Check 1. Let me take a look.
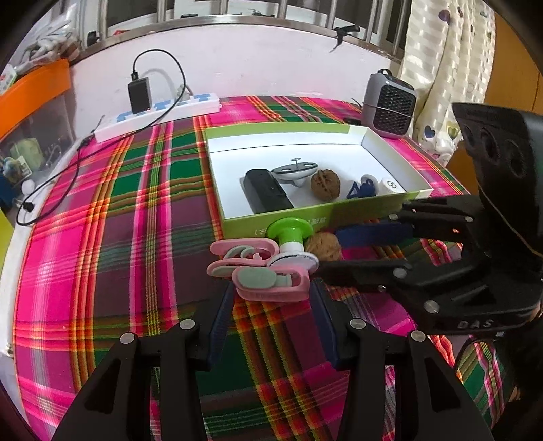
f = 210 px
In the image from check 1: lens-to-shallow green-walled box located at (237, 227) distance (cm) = 13.7
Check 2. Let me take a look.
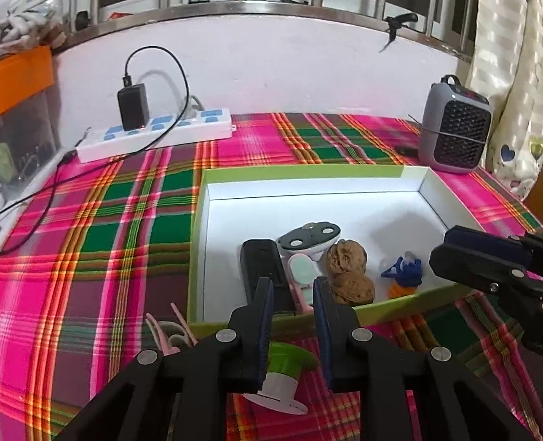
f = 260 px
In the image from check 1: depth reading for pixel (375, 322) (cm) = 12.9
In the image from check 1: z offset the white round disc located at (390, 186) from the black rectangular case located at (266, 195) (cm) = 3.7
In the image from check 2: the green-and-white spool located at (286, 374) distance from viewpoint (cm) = 11.0
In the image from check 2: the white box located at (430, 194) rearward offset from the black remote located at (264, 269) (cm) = 8.3
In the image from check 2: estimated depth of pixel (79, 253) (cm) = 19.1
